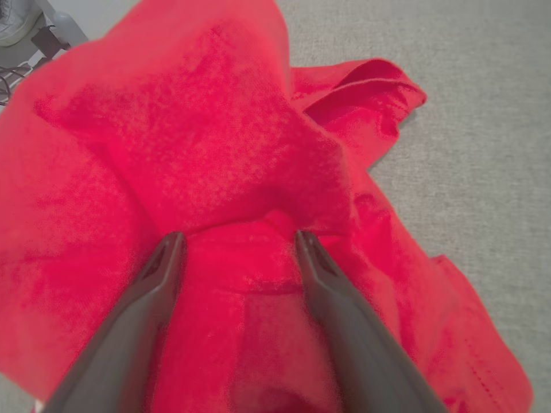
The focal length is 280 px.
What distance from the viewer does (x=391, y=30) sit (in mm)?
227

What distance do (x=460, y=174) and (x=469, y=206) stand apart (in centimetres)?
2.0

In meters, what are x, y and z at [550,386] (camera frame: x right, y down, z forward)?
(0.114, 0.074, 0.124)

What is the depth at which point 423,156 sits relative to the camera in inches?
6.73

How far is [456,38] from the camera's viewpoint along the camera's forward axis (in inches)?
8.53

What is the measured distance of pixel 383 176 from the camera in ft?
0.550

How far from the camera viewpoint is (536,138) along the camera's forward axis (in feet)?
0.559

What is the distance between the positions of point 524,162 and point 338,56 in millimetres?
136

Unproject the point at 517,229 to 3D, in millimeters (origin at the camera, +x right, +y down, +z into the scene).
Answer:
(118, 11, 149)

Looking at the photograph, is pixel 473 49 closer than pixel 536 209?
No

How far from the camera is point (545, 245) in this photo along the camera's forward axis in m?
0.145

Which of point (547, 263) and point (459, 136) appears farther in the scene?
point (459, 136)

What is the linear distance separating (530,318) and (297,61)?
0.207 meters

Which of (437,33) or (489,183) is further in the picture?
(437,33)

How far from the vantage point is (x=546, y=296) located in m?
0.136

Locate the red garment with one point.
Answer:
(198,144)

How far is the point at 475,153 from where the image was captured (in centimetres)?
16.9

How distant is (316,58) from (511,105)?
0.129 m
